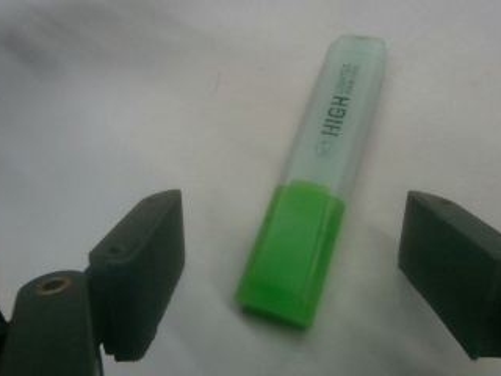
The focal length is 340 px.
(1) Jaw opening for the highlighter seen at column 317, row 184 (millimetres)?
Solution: 24 mm
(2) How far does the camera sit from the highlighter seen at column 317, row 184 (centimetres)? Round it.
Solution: 11 cm
